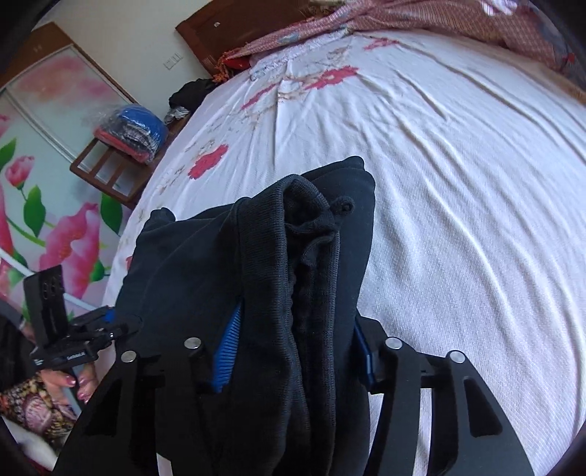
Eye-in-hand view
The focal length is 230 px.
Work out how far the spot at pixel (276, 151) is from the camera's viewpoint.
0.269 m
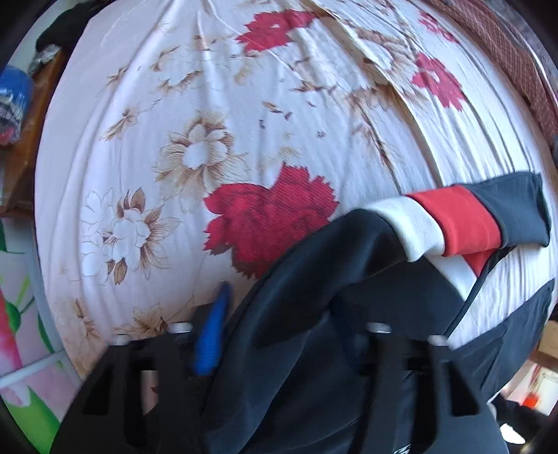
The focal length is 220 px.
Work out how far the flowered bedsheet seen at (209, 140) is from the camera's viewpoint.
0.155 m
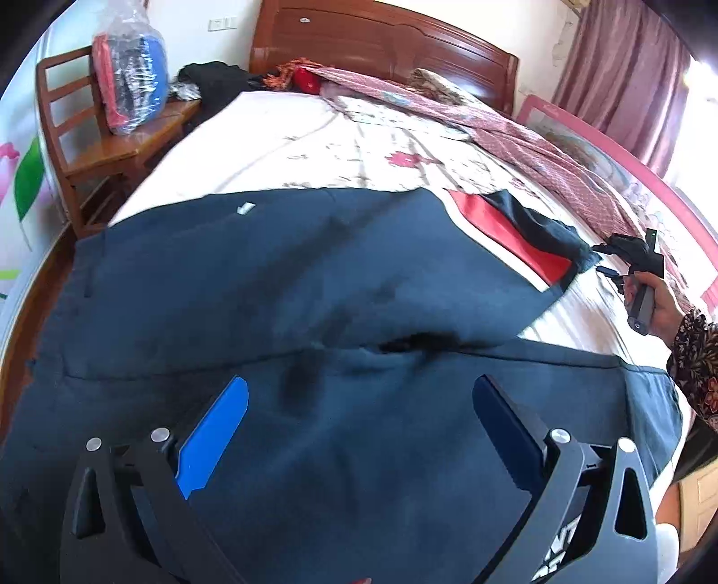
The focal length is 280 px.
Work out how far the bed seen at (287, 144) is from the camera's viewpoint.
0.419 m
